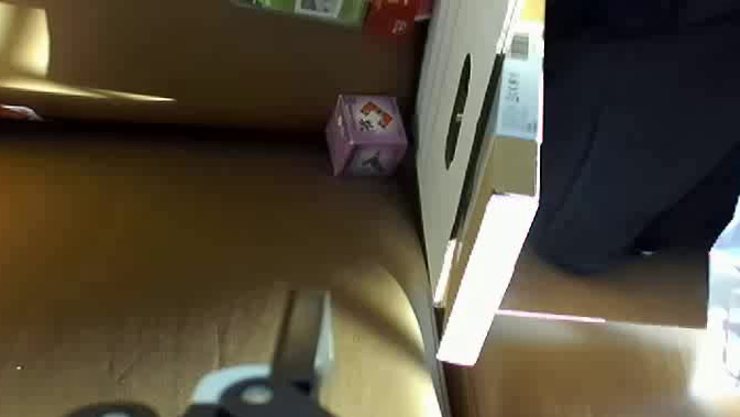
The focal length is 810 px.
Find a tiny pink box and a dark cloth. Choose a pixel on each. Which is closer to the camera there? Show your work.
Tiny pink box: pixel (367, 132), depth ≈ 80.3 cm
Dark cloth: pixel (649, 116), depth ≈ 63.1 cm
Depths: 63.1 < 80.3
Answer: dark cloth
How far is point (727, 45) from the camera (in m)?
0.617
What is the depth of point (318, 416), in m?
0.112
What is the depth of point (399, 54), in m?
0.794
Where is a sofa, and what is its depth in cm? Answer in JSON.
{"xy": [78, 282], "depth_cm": 66.8}
